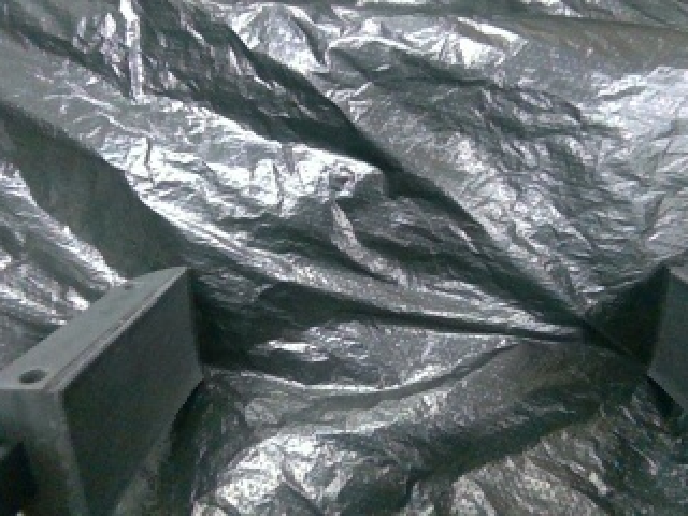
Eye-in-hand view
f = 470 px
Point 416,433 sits 3.8 in from the camera.
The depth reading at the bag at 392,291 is 4.1 in.
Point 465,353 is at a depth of 4.1 in.
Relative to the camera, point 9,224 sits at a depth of 4.5 in.
